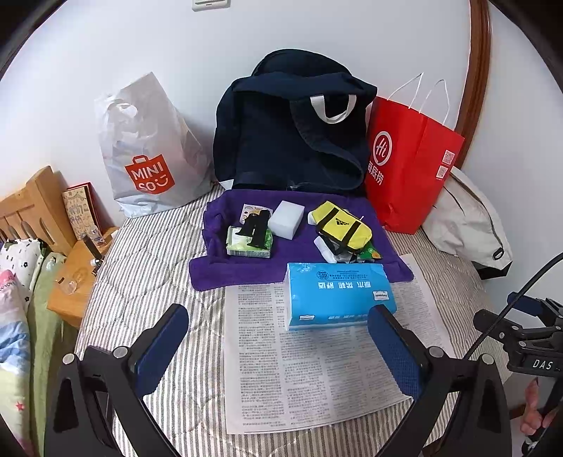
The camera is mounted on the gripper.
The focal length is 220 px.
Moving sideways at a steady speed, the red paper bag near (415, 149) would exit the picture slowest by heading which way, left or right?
left
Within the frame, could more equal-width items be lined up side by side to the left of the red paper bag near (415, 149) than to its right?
yes
